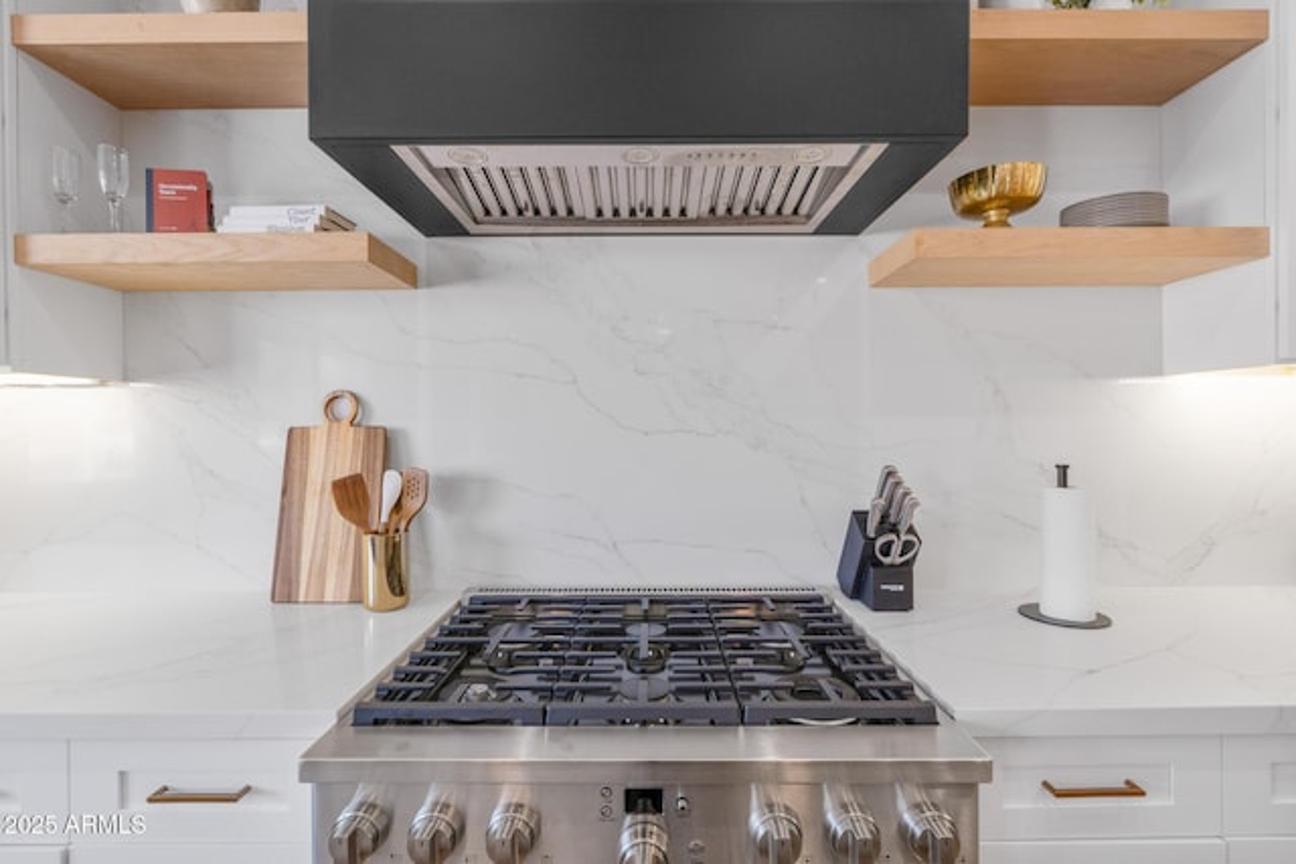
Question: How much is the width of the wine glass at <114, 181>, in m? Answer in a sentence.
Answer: A gripper closing on the wine glass at <114, 181> needs an opening of about 0.057 metres.

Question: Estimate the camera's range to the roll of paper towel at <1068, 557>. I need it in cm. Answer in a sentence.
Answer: The distance between the lens and the roll of paper towel at <1068, 557> is 174.3 centimetres.

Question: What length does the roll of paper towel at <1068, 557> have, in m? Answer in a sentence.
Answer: Measured end to end, the roll of paper towel at <1068, 557> is approximately 0.258 metres.

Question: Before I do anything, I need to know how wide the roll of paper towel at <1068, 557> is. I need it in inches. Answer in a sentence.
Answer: From the image, the width of the roll of paper towel at <1068, 557> is estimated at 3.8 inches.

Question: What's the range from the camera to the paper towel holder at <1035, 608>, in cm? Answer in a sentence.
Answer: In camera coordinates, the paper towel holder at <1035, 608> has a depth of 184.9 centimetres.

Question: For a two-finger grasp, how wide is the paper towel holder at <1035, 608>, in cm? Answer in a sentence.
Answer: The paper towel holder at <1035, 608> is approximately 18.3 centimetres in width.

